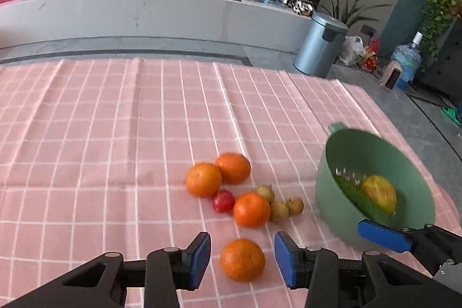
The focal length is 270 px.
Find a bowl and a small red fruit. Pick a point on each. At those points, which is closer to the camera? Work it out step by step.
Bowl: pixel (376, 167), depth ≈ 41.1 cm
Small red fruit: pixel (224, 201), depth ≈ 31.2 cm
Comparison: 31.2 < 41.1
Closer to the camera: small red fruit
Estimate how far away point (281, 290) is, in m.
0.276
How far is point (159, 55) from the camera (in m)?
1.344
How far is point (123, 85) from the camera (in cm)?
44.1
